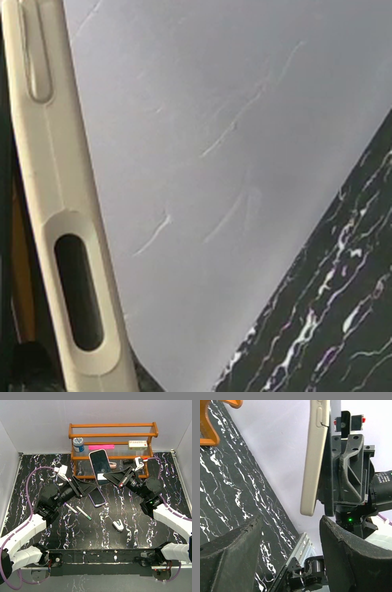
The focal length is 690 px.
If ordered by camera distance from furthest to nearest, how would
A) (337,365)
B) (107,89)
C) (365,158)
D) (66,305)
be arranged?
(365,158)
(107,89)
(337,365)
(66,305)

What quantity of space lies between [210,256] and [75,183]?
69.0 cm

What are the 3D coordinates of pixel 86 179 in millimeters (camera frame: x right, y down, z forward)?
(-17, -3, 109)

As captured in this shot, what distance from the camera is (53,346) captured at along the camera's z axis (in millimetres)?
115

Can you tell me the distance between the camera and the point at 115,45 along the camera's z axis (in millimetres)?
741

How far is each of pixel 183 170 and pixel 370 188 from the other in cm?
18.7

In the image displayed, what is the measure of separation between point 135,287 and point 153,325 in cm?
4.9

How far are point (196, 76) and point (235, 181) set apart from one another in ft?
0.399

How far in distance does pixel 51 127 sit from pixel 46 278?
24 mm

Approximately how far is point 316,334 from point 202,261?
163mm

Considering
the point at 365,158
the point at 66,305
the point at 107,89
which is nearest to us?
the point at 66,305

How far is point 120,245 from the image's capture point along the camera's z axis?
0.761 m

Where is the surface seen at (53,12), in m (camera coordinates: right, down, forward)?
(-0.023, -0.030, 0.113)

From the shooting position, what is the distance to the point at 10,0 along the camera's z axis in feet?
0.366

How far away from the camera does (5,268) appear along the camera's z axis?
10.9cm

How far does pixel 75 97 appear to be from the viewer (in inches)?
4.40

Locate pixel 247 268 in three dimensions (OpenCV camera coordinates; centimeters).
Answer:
(5.4, 8.4, 80.8)

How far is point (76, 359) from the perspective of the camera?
0.104 metres

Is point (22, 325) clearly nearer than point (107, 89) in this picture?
Yes

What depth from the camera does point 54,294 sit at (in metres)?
0.105

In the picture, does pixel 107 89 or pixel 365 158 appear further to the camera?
pixel 365 158

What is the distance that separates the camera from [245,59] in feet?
2.578
